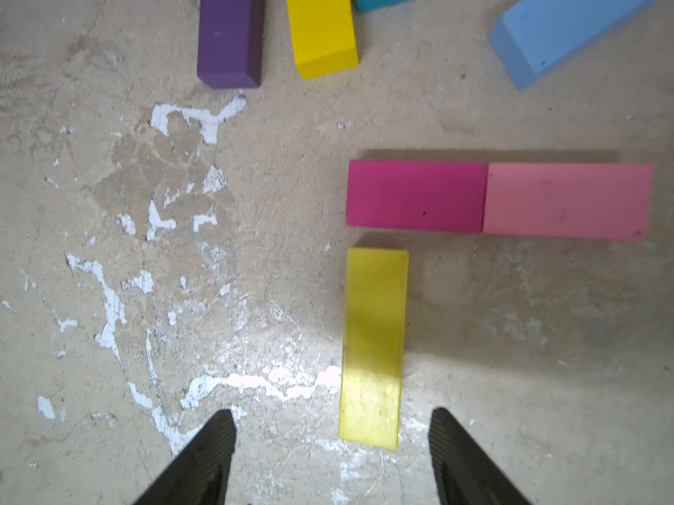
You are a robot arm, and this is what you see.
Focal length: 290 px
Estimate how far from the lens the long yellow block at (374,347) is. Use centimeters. about 14.0cm
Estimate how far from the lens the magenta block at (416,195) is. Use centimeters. about 13.2cm
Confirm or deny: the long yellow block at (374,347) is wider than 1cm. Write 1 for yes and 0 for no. 1
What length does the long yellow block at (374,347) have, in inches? about 3.5in
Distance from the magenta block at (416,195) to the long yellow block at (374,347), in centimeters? about 6.9cm
